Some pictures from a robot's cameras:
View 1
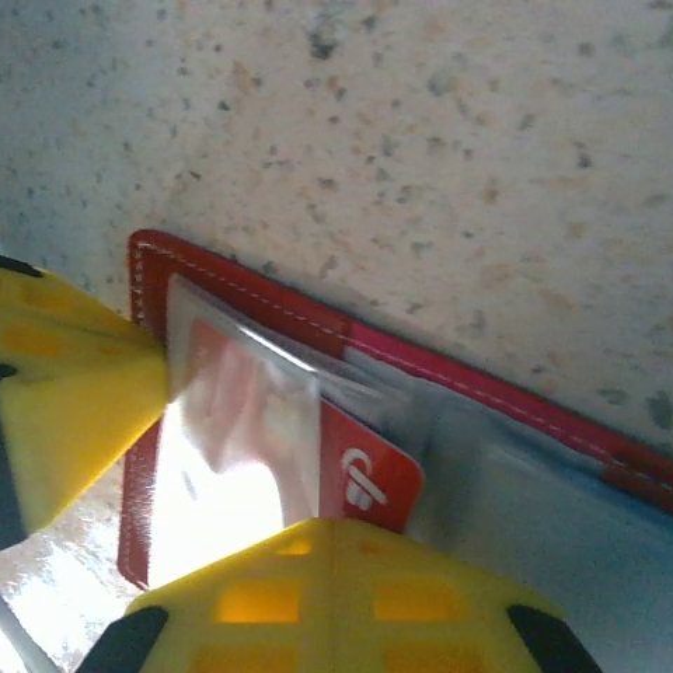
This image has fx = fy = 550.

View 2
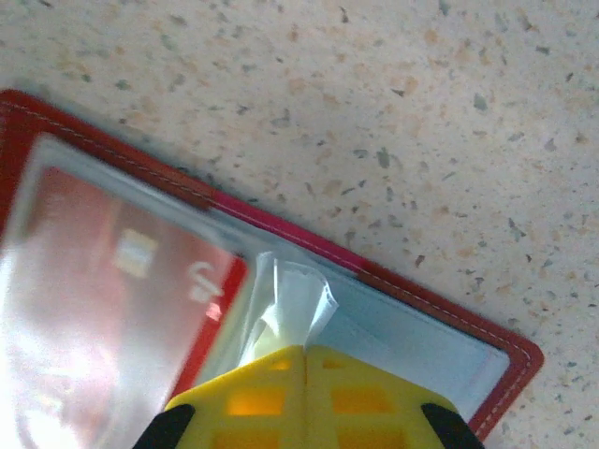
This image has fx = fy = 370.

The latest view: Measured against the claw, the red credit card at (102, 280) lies left.
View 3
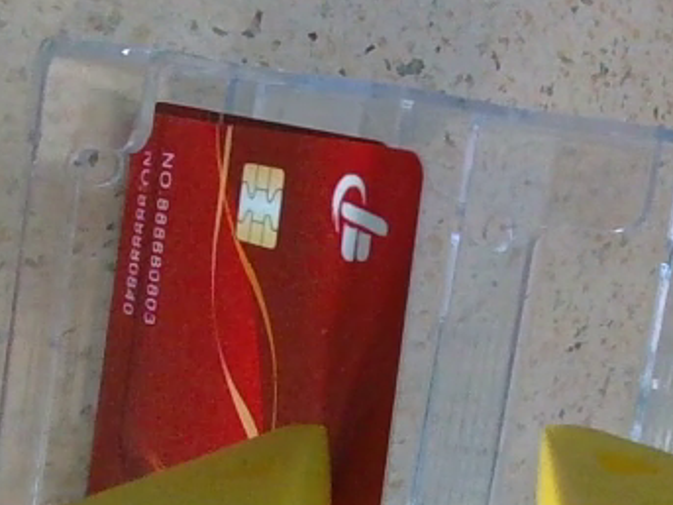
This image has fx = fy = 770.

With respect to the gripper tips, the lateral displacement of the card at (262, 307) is 0.023 m left.
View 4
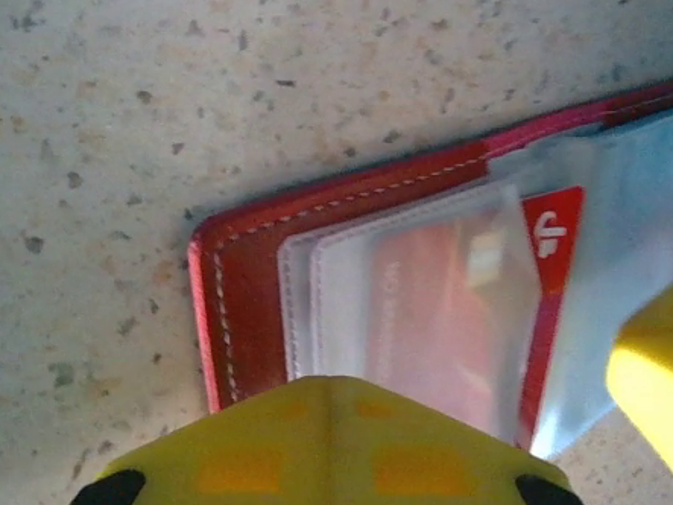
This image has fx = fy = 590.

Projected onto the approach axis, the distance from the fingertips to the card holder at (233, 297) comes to 0.006 m.
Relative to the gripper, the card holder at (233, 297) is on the left.
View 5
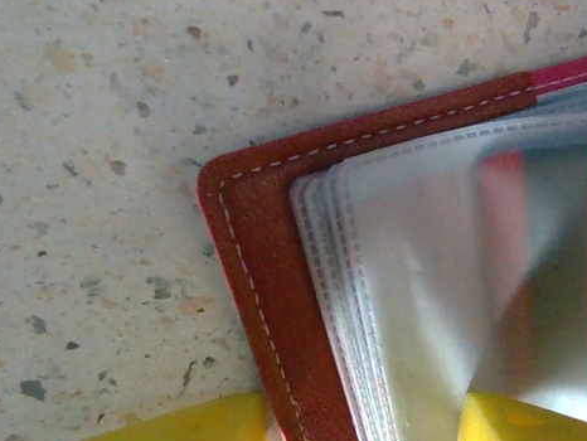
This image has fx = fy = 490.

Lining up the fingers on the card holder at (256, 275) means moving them 0.018 m left and 0.030 m up.
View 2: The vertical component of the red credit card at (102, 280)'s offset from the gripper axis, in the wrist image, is 0.016 m up.
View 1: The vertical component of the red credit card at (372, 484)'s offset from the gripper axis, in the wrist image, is 0.012 m up.
